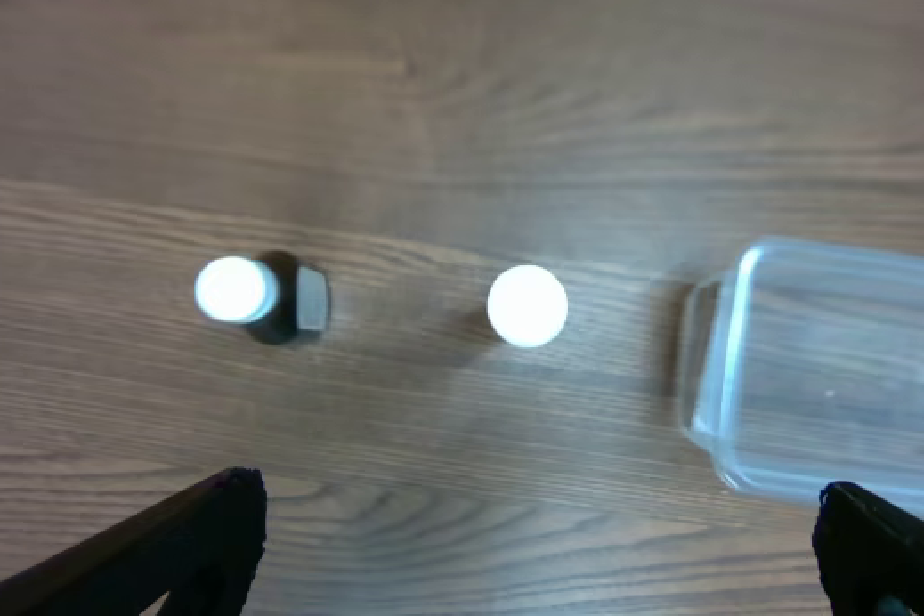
What's the left-right separation from the fingertips to the container seen at <889, 369>? [inches] Digits only. Positive means right.
9.7
From the fingertips, how far forward (along the gripper axis) is the container seen at <889, 369>? [inches] Digits only.
10.6
